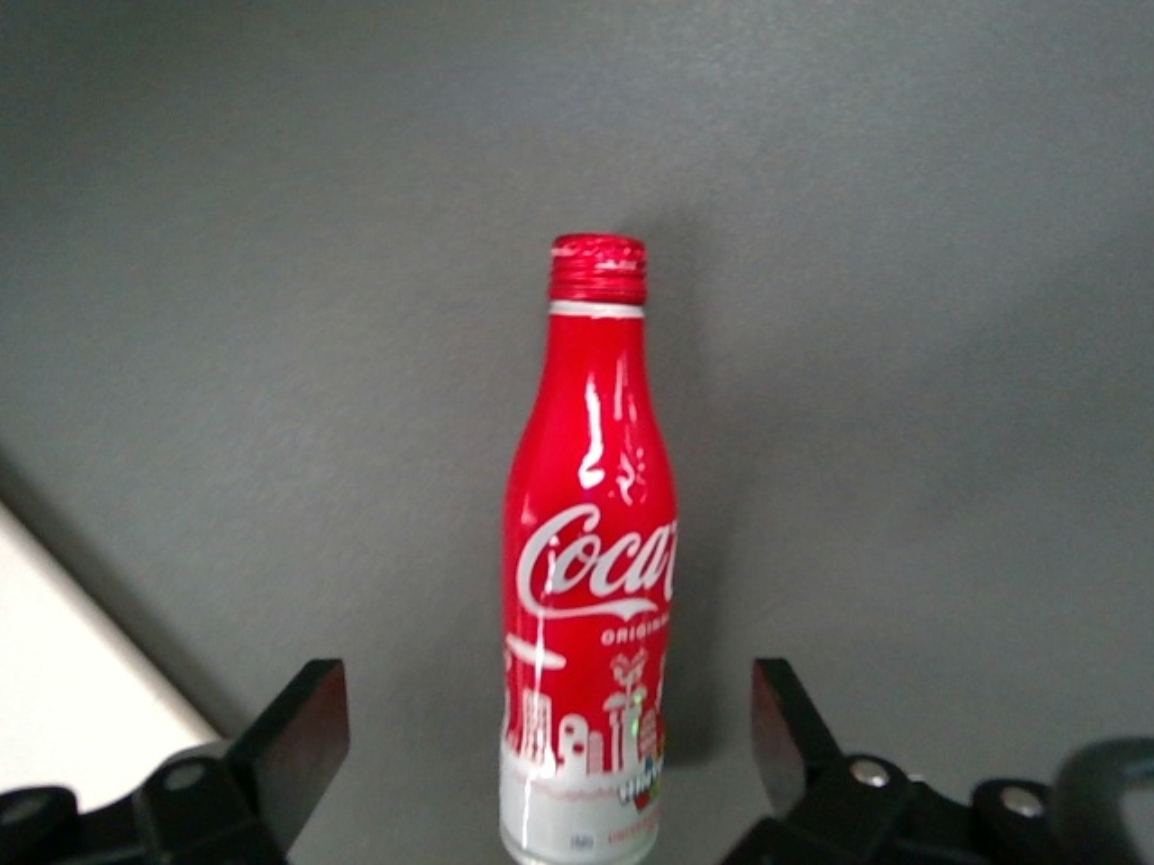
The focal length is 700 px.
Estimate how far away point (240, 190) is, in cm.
22.9
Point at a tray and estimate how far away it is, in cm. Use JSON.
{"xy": [54, 676], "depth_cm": 25.9}
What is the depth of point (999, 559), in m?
0.22
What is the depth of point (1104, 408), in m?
0.21
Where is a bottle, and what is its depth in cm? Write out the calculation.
Location: (594, 543)
Opposite edges: (501, 548), (674, 551)
Size in pixels = sqrt((674 - 501)^2 + (551 - 548)^2) = 173 px
Actual size ≈ 4.9 cm
Distance = focal length * actual size / size in pixels = 700 * 4.9 / 173 = 19.8 cm
